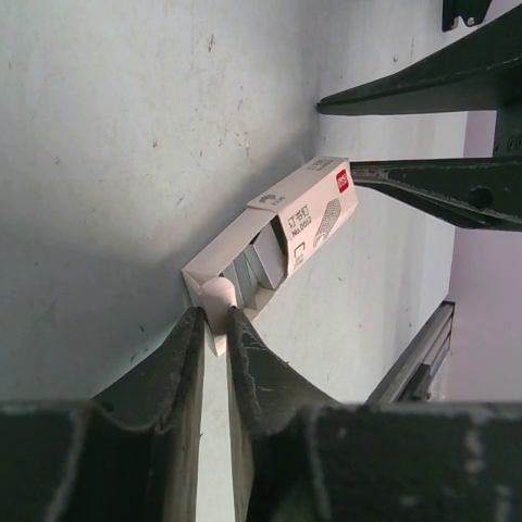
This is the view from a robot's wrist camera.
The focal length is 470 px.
Measured at the fingertips, my distance to the small white box at pixel [291, 218] is 4.8 cm.
